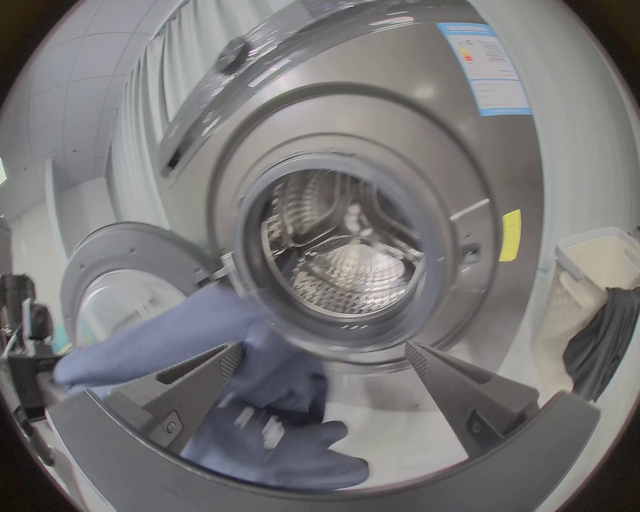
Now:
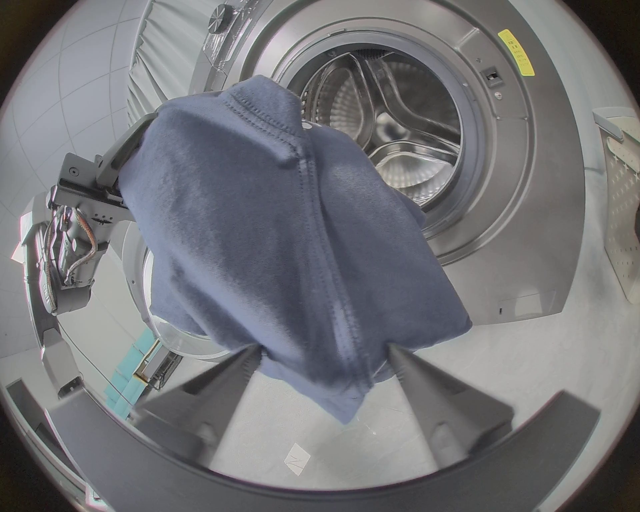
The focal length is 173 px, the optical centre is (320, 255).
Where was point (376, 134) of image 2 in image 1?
[343, 222]
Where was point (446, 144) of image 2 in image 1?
[404, 247]
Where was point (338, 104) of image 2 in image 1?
[317, 180]
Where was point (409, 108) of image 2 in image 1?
[381, 209]
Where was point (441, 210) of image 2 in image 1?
[380, 338]
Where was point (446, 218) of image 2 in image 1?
[382, 345]
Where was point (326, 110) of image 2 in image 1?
[304, 181]
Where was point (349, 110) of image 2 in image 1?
[325, 190]
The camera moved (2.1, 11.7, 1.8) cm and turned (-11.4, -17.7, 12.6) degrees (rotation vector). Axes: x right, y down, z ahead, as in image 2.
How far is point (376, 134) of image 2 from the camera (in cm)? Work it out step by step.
Match in image 1: (343, 222)
Lens distortion: too large to triangulate
Depth by eye ≈ 40.8 cm
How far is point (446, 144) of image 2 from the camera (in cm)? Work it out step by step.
Match in image 1: (404, 247)
Lens distortion: too large to triangulate
Depth by eye ≈ 33.6 cm
